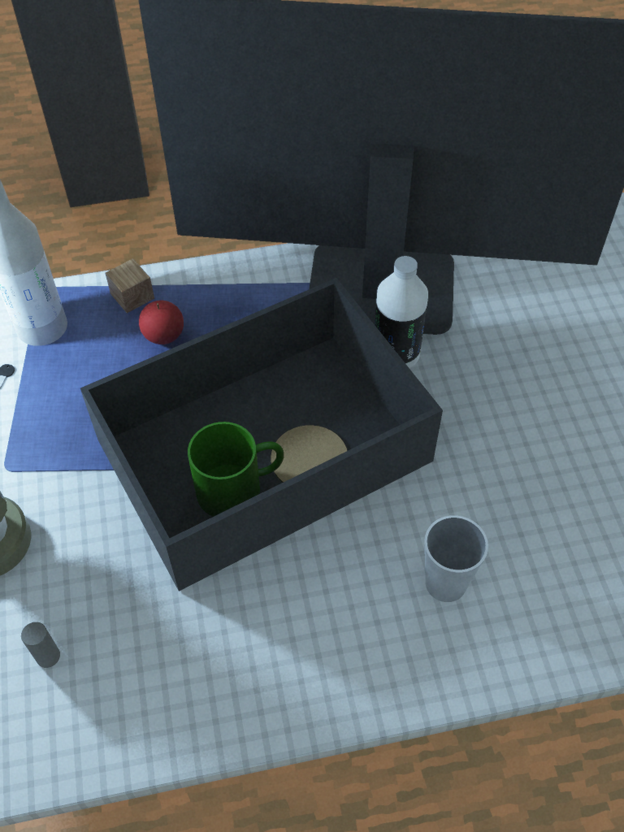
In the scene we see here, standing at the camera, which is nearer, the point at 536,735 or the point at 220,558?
the point at 220,558

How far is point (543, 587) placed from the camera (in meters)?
1.179

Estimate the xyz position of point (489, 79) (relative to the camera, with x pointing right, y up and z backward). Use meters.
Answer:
(0.213, 0.404, -1.137)

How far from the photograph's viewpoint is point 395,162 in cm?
122.2

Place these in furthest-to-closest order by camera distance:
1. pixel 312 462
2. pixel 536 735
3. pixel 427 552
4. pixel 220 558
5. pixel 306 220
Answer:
pixel 536 735, pixel 306 220, pixel 312 462, pixel 220 558, pixel 427 552

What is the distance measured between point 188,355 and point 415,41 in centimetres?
48.2

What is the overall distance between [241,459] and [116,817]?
0.996 metres

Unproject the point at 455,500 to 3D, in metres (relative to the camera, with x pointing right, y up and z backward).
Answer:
(0.189, -0.111, -1.251)

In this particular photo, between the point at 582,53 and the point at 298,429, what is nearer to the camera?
the point at 582,53

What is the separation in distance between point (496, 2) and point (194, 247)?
160.4 centimetres

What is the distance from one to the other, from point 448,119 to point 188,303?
0.485 m

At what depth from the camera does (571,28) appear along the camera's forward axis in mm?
1073

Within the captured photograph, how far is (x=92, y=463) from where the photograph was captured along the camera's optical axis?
1283 mm

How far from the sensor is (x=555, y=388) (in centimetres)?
135.5

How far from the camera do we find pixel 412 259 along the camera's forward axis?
4.097 ft

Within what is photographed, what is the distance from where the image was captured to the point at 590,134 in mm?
1186

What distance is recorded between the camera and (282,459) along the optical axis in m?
1.225
